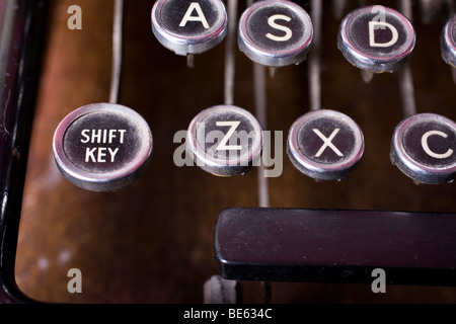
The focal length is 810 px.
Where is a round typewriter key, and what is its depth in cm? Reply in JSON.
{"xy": [102, 146], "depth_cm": 15.1}
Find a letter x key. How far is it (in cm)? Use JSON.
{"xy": [325, 145], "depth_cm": 15.5}
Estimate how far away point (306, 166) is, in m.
0.15
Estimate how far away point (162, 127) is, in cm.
19.1
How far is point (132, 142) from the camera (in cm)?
15.2
